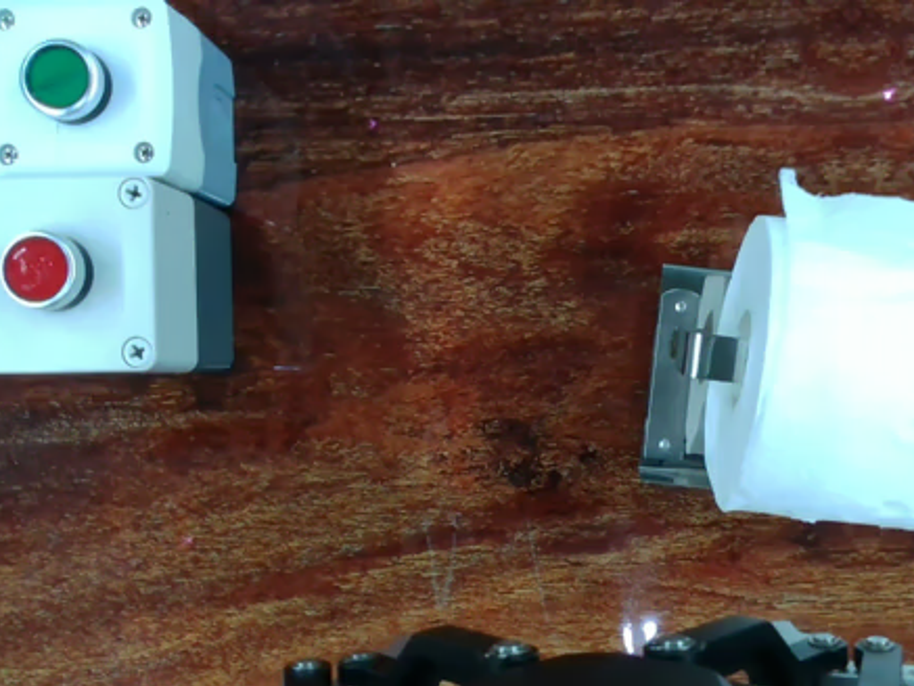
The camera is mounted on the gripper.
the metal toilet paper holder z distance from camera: 37 centimeters.
